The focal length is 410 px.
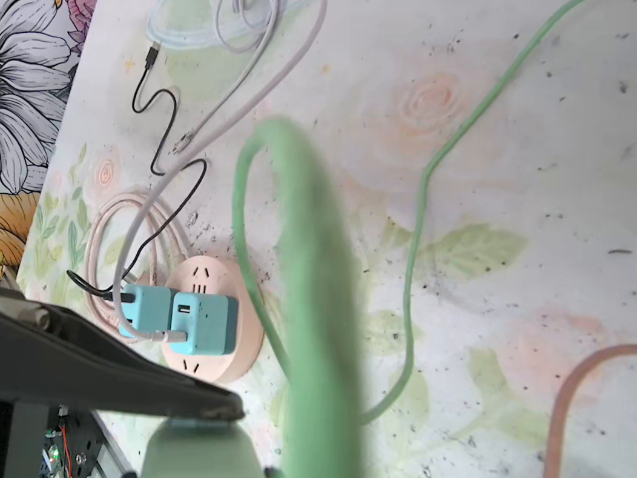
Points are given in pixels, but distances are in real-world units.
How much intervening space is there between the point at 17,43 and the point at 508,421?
717mm

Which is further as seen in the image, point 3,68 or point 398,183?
point 3,68

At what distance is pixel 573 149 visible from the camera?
0.833 ft

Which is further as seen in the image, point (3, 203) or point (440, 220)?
point (3, 203)

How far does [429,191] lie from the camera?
28.3 cm

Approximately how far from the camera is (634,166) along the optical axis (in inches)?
9.52

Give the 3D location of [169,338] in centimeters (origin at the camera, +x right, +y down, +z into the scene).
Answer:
(-9.9, 6.3, 25.4)

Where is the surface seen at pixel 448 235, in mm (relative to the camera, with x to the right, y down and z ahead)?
(71, -1, 273)

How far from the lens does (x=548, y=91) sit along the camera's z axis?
0.865 ft

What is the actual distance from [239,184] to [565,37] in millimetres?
221

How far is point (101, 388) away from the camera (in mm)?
81

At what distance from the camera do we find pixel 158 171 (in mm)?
415

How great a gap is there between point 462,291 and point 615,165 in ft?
0.28

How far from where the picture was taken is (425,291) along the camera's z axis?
0.898 feet

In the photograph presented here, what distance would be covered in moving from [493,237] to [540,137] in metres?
0.05

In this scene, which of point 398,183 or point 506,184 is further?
point 398,183

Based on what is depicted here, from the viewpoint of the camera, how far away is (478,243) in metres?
0.27

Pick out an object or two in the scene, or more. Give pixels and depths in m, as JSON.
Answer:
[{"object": "plug", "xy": [199, 461], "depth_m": 0.076}, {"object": "round pink socket", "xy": [211, 280], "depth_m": 0.321}]
